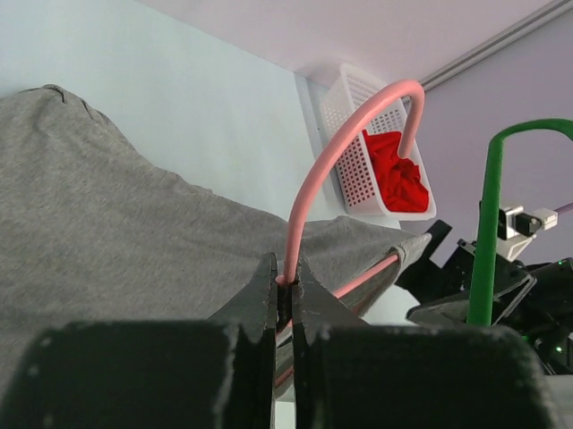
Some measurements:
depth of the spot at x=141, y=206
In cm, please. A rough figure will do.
42 cm
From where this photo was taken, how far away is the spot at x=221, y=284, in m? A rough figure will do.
0.46 m
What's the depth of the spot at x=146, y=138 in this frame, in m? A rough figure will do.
0.47 m
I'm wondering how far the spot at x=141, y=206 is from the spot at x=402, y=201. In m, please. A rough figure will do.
0.52 m
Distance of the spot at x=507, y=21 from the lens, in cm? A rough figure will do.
75 cm
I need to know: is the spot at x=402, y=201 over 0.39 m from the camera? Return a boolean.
true
